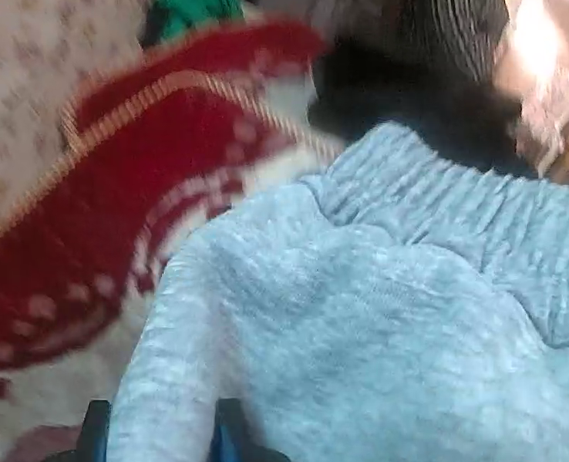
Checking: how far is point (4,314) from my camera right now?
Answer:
32.5 cm
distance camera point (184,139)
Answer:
42.0 cm
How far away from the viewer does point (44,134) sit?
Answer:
38.8 cm
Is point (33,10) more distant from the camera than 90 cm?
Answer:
no
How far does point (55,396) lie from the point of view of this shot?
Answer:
28.2 cm
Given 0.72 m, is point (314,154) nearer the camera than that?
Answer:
yes
